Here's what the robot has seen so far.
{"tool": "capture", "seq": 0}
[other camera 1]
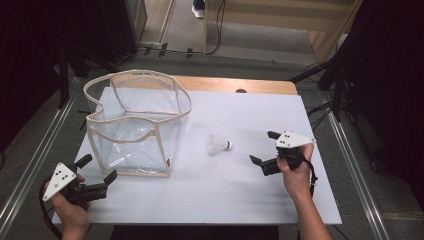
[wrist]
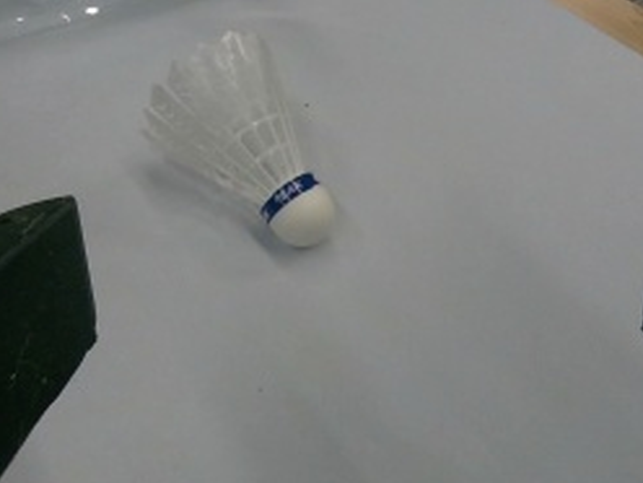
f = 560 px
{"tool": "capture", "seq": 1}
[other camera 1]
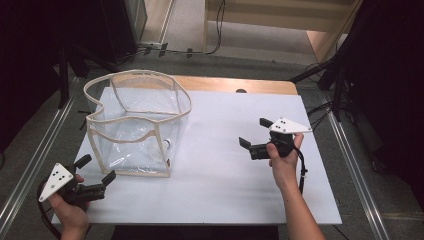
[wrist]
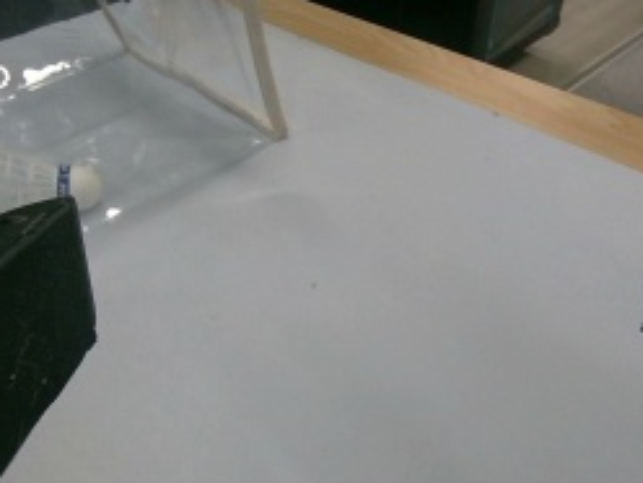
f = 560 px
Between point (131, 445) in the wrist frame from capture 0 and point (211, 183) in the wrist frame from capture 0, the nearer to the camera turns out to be point (131, 445) in the wrist frame from capture 0.
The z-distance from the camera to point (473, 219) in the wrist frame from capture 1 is 0.318 m.
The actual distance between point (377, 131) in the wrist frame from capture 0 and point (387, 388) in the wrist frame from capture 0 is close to 0.130 m.
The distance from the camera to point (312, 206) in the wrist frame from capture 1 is 0.330 m.
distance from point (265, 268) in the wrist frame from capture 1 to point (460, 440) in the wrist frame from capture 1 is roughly 0.128 m
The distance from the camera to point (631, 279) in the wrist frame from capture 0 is 0.233 m.
